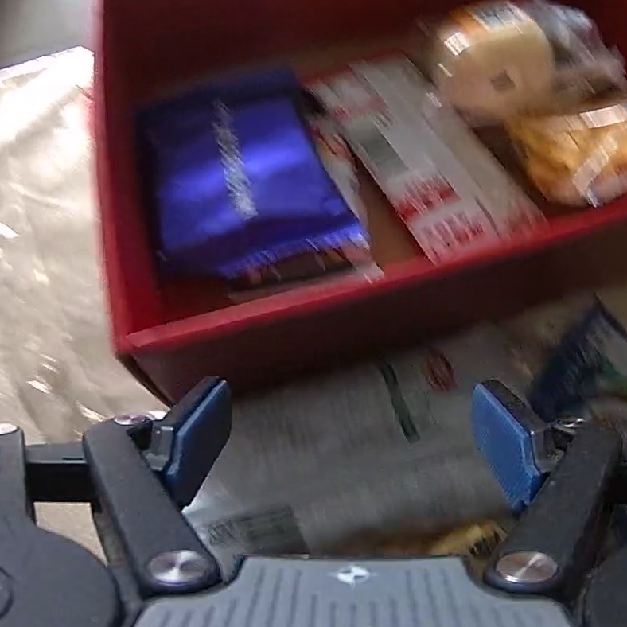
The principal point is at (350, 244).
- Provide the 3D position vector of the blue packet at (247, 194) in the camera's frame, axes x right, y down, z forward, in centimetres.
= -3.8, -2.2, 21.3
